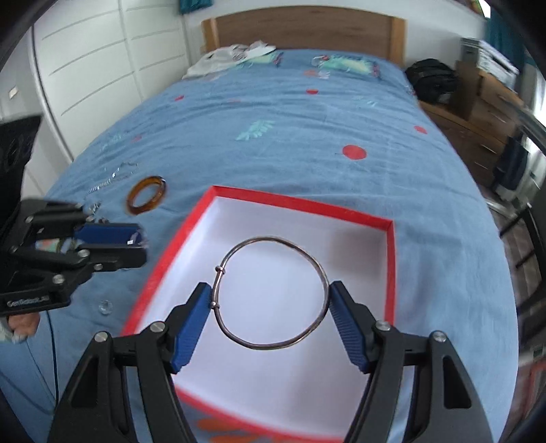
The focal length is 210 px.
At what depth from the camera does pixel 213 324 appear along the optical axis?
0.174 metres

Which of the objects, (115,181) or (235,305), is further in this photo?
(115,181)

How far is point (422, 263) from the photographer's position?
0.598ft

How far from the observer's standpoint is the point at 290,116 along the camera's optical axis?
17.02 inches

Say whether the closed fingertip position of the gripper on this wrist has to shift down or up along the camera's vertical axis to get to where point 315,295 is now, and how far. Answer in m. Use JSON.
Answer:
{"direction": "down", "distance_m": 0.026}

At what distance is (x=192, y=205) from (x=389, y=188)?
0.274 meters

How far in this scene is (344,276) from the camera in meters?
0.194

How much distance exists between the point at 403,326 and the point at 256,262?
0.159m

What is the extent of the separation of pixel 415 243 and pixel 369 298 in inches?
3.62

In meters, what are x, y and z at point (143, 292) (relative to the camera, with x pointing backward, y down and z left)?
(-0.157, 0.057, 0.113)

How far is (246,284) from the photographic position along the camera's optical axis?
19.9 cm

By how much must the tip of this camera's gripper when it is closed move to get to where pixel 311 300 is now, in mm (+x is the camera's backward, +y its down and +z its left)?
(-54, 29, -37)

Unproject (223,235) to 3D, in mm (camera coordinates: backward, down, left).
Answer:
(-237, 7, 53)

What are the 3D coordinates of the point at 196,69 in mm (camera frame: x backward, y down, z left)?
(-1051, -1087, 496)

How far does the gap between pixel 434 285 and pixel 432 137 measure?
18.26 inches

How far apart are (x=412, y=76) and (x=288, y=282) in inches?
60.05

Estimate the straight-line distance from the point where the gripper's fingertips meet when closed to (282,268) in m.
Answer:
0.079

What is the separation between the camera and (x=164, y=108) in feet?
1.989

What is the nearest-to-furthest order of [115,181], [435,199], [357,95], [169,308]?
[169,308], [435,199], [115,181], [357,95]

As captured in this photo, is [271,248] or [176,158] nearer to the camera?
[271,248]

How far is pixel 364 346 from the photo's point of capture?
6.2 centimetres

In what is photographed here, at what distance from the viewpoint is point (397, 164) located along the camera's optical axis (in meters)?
0.301

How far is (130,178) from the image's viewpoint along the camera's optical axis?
0.336 m

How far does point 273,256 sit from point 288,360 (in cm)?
10.6

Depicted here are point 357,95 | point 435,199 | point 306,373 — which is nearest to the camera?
point 306,373

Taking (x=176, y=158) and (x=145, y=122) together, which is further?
(x=145, y=122)

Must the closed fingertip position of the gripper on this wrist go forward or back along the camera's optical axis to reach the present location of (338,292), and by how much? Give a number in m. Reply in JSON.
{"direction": "back", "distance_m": 0.032}
